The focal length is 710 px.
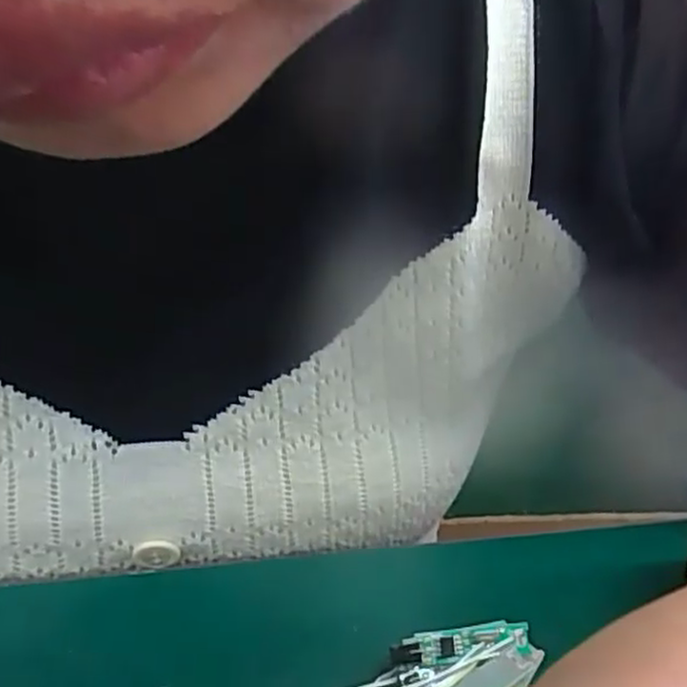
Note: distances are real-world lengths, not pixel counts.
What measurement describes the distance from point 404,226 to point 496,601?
0.159 m

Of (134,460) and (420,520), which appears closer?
(134,460)

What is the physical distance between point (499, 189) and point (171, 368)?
114 mm

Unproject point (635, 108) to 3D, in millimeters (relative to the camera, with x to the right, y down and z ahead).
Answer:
(82, -66, 200)

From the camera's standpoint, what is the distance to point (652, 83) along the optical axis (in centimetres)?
19.8

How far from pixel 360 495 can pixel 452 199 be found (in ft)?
0.333

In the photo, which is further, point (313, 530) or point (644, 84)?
point (313, 530)

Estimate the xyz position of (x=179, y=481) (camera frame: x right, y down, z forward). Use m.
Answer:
(-0.052, 0.044, 0.226)

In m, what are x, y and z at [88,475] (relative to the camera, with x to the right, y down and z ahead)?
(-0.079, 0.041, 0.221)

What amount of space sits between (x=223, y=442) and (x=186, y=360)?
1.22 inches

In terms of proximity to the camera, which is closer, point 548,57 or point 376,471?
point 548,57

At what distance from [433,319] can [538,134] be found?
6.3 cm

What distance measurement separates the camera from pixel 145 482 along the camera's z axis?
0.736 feet

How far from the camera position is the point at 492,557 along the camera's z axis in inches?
11.45

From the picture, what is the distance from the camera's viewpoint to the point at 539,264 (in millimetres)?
235

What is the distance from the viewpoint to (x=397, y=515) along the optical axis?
0.818 ft

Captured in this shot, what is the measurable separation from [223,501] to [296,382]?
4.8cm

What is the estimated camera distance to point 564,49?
20.0 centimetres

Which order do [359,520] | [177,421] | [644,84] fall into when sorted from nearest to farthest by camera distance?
1. [644,84]
2. [177,421]
3. [359,520]

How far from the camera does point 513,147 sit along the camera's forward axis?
21.0 cm

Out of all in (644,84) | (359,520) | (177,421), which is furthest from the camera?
(359,520)

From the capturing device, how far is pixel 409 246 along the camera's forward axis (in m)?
0.214

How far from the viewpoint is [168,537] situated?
230 mm
